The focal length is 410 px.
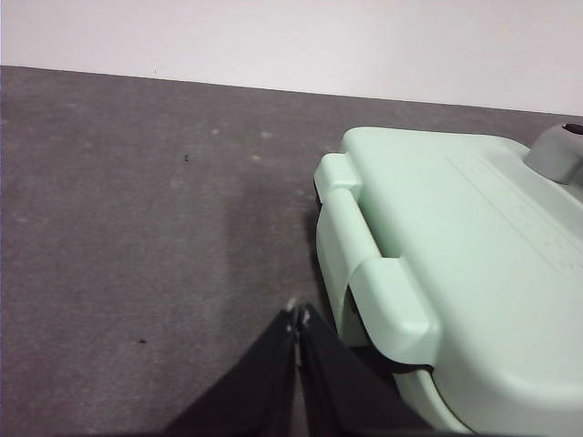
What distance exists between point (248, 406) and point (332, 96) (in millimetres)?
680

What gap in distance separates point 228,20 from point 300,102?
0.519 feet

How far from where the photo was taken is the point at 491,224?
0.23 meters

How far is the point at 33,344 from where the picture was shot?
23.3 cm

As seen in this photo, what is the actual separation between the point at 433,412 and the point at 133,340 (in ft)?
0.55

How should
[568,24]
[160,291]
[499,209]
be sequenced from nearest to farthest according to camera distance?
1. [499,209]
2. [160,291]
3. [568,24]

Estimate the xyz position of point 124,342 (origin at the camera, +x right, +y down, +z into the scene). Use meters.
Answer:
(-0.101, 0.072, 0.242)

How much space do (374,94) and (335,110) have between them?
11.4cm

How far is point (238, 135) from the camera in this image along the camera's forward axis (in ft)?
1.68

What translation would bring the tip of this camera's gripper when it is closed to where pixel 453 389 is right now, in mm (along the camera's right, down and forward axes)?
(60, 38, 41)

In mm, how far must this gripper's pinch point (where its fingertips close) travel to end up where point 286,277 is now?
184

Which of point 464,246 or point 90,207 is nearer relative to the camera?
point 464,246

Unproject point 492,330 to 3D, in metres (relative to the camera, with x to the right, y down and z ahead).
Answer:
(0.077, 0.044, 0.165)

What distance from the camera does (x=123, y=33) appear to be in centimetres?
60.4

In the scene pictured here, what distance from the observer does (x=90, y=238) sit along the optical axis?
1.029 ft

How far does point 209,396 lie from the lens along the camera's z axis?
0.08 m

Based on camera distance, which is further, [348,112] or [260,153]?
[348,112]

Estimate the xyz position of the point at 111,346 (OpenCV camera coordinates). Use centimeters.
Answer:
(-10.7, 7.3, 23.9)

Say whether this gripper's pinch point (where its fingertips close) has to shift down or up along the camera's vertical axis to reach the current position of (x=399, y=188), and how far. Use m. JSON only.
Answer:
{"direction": "up", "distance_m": 0.049}

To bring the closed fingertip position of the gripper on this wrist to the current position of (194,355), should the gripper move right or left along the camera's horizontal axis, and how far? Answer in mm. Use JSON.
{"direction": "left", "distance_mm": 61}

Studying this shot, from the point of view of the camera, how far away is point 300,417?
0.22 metres

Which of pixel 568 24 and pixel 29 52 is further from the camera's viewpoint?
pixel 568 24

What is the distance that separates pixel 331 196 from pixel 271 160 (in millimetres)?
205

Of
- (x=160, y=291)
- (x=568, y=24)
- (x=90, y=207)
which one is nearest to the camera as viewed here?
(x=160, y=291)

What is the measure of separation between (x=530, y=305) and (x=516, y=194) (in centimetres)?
11.3

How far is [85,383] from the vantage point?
0.715ft

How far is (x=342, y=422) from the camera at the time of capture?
68 mm
